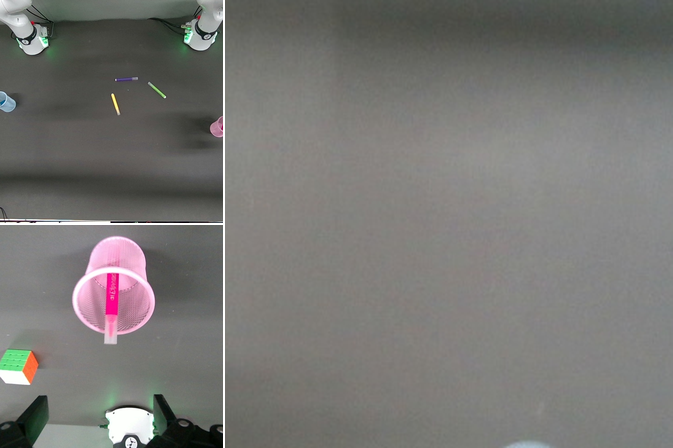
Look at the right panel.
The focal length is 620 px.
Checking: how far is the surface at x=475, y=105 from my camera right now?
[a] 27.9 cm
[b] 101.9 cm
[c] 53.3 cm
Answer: [c]
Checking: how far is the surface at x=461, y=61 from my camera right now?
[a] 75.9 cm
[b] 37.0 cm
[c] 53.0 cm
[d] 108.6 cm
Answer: [c]
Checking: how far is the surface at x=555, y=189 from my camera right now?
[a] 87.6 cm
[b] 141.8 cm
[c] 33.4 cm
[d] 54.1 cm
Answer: [d]
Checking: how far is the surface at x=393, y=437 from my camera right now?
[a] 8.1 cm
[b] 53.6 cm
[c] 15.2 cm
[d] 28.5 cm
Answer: [b]
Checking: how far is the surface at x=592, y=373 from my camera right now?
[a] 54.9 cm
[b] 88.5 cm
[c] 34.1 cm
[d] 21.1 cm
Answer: [a]
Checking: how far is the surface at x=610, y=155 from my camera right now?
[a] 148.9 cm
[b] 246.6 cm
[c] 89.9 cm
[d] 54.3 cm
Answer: [d]
